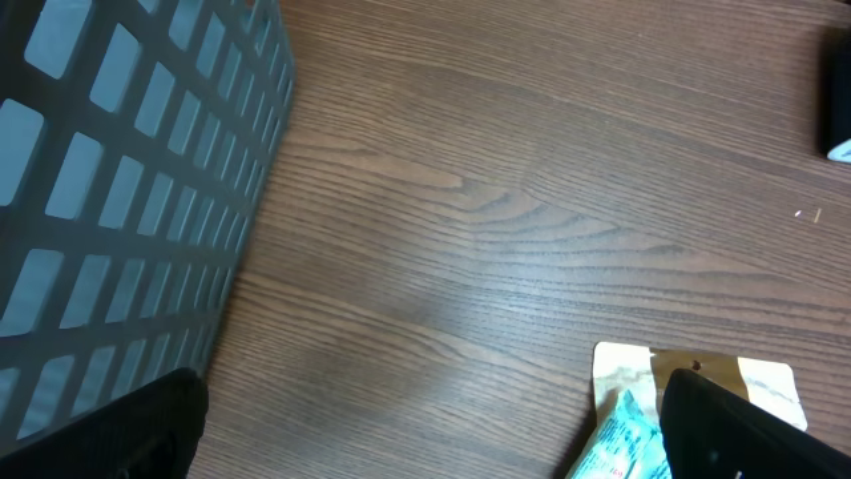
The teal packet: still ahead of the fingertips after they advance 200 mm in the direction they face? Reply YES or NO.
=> NO
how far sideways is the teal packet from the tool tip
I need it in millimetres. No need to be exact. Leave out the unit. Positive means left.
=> -139
